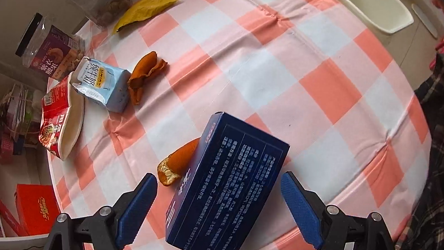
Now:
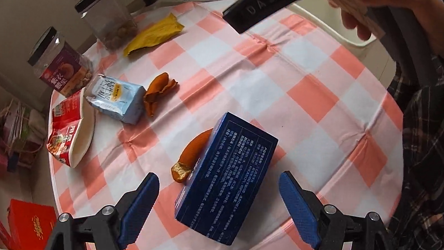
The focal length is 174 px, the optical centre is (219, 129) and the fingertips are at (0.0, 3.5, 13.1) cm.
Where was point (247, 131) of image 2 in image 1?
[251, 137]
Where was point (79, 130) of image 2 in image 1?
[67, 120]
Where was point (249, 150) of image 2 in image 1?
[253, 163]
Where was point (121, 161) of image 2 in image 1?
[108, 153]
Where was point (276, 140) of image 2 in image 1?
[287, 147]
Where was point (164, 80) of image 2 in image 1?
[151, 61]
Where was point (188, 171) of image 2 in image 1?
[177, 176]
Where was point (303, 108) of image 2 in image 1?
[318, 103]
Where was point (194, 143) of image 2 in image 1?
[183, 150]
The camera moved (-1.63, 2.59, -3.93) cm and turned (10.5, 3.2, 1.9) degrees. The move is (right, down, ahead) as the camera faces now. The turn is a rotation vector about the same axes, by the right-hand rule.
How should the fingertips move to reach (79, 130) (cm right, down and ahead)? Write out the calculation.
In image 1: (67, 120)
Lens distortion: too large to triangulate
Depth by eye ≈ 21.8 cm
Right of the camera ≈ -23.0 cm
Down from the camera ≈ 0.2 cm
Offset = (right, down, depth) - fingertips = (-23.0, 0.2, 21.8) - (0.0, 3.5, 13.1) = (-23.0, -3.3, 8.7) cm
Between the fingers? no
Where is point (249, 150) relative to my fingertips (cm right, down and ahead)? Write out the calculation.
In image 1: (253, 163)
Lens distortion: small
With the camera's turn undone = (253, 163) rotated by (-10.5, -3.2, -1.9) degrees = (246, 196)
Disparity in y = 196 - 150 = 46 px
Pixels from centre = 196 - 129 = 67 px
Depth = (focal length × move down - pixels from centre × move ahead) / disparity = (174 × 2.59 - 67 × (-3.93)) / 46 = (450.66 - (-263.31)) / 46 = 713.97 / 46 = 15.5 cm
Right of the camera = (x - centre x) × depth / focal length = (249 - 219) × 15.5 / 174 = 2.7 cm
Down from the camera = (y - centre y) × depth / focal length = (150 - 129) × 15.5 / 174 = 1.9 cm
Offset = (right, down, depth) - fingertips = (2.7, 1.9, 15.5) - (0.0, 3.5, 13.1) = (2.7, -1.6, 2.4) cm
Between the fingers? no
